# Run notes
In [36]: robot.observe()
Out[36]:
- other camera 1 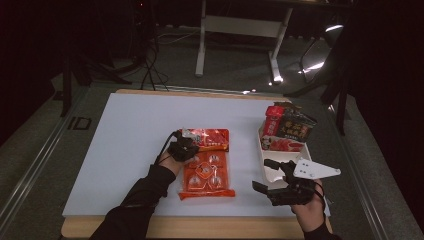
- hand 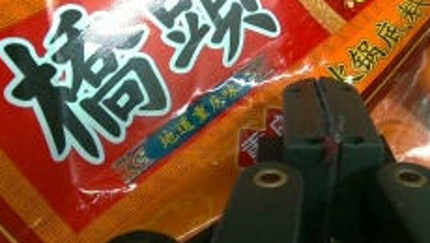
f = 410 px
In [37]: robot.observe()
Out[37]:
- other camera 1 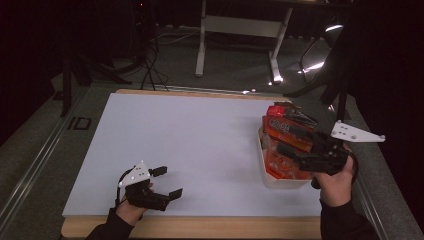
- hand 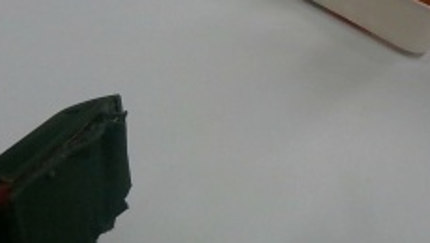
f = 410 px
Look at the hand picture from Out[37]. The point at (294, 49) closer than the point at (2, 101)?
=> no
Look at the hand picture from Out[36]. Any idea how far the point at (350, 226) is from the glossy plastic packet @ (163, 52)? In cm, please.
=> 6.0
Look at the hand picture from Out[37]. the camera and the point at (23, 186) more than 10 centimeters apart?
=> no
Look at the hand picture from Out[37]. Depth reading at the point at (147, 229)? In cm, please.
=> 19.0
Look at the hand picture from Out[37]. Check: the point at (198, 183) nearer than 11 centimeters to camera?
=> no
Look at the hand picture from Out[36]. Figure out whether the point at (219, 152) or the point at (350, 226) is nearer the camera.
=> point at (350, 226)
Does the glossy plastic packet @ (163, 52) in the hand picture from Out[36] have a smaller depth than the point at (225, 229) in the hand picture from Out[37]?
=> yes
